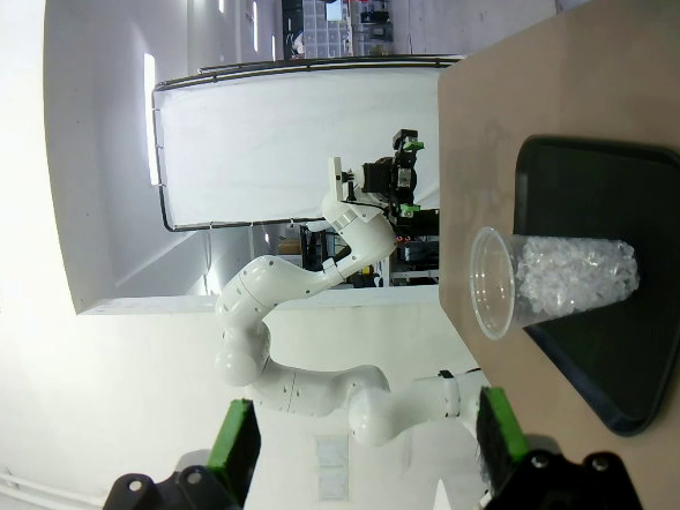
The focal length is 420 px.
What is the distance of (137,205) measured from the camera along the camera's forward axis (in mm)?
2946

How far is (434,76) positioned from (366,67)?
41.3 centimetres

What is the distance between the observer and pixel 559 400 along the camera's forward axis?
1.485ft

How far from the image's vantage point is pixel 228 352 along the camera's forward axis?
0.816 metres

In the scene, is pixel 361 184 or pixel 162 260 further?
pixel 162 260

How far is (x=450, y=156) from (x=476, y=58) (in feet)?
0.839

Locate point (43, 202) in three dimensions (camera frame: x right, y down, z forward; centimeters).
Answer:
(-164.5, -31.2, 187.0)

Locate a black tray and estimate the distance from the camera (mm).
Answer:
(613, 181), 339 mm

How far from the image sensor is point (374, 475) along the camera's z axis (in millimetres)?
2301

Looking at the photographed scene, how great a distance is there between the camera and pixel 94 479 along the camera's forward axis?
2.264 meters

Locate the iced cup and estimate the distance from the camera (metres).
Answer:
[557, 282], 0.296 metres

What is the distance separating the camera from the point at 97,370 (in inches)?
82.16

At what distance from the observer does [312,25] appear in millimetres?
6695

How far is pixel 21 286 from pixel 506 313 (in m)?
2.642

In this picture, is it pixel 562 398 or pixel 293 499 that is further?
pixel 293 499

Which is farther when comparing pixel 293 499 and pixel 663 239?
pixel 293 499

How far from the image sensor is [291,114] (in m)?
2.351

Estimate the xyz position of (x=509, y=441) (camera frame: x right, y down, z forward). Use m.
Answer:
(0.046, 0.050, 0.097)

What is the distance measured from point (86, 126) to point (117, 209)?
0.655 m
